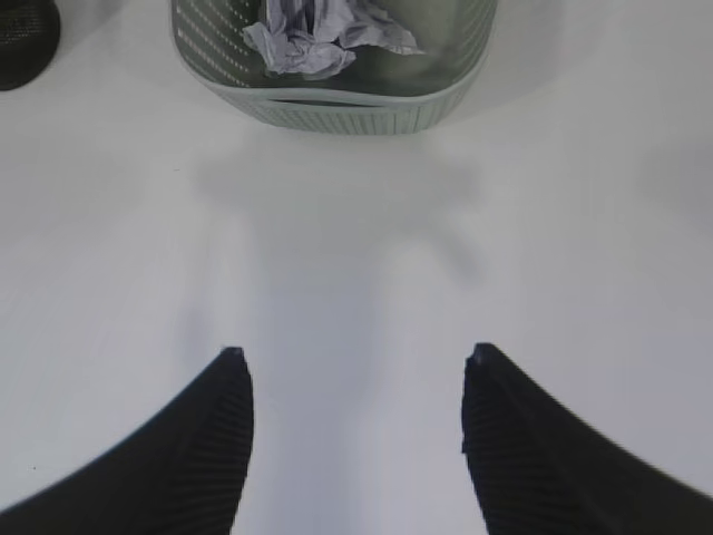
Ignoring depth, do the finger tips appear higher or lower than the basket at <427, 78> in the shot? Lower.
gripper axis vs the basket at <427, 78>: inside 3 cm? No.
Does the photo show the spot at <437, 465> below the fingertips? Yes.
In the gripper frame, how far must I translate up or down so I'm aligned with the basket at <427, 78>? Up: 2.8 cm.
